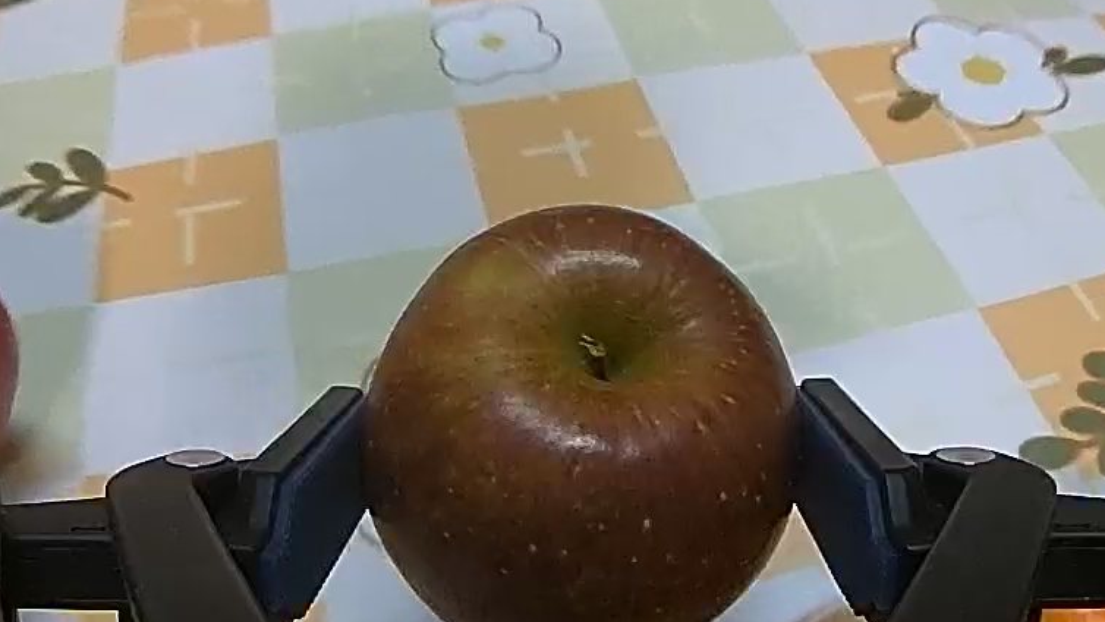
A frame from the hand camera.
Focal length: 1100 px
Operator: For my lab report, what is the width of the red apple at <578, 405> (mm)?
Robot: About 55 mm
